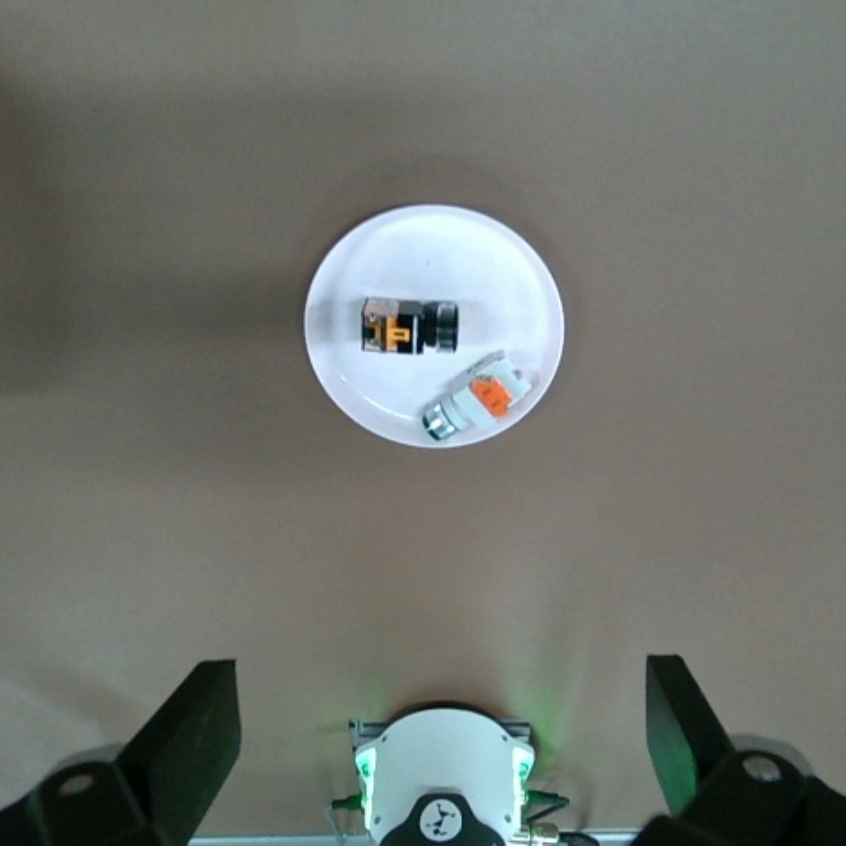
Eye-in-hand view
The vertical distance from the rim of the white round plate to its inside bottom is 1.3 cm.
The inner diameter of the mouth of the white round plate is 16.7 cm.
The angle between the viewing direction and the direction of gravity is 29°.
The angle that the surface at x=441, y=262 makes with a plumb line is 87°.
